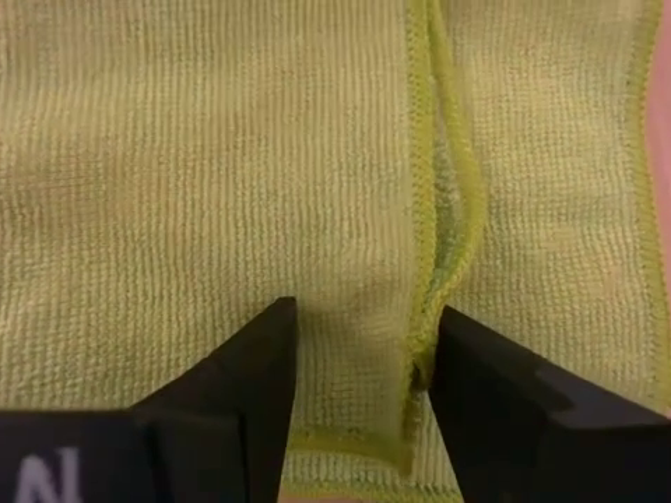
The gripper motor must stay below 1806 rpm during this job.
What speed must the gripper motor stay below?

1806 rpm

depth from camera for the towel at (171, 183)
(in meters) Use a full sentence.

The scene depth at the towel at (171, 183) is 0.117 meters.

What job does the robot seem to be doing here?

It seems to be folding or unfolding a cloth by its edge.

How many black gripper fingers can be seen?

Two

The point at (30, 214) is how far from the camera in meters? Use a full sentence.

The distance between the lens and the point at (30, 214) is 0.110 meters.

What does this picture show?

A close view of a ribbed yellow cloth with brighter yellow stitched edges, lying in layers on a pink surface, with black gripper fingers at the bottom.

